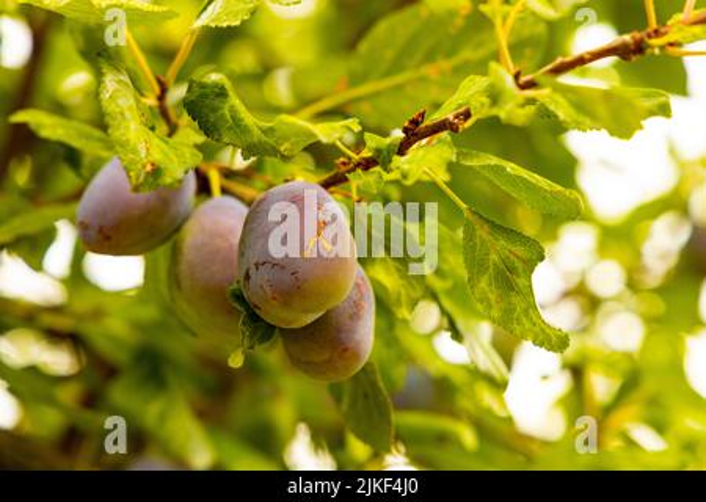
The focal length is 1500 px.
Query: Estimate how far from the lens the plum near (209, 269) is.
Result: 48.6 cm.
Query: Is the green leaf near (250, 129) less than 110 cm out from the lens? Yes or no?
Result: Yes.
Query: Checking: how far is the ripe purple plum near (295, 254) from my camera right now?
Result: 43.9 cm.
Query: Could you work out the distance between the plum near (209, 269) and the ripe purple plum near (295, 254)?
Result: 5.5 cm.
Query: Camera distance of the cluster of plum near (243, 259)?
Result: 45.0 cm.
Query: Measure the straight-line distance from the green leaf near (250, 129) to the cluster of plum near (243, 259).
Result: 3.9 cm.
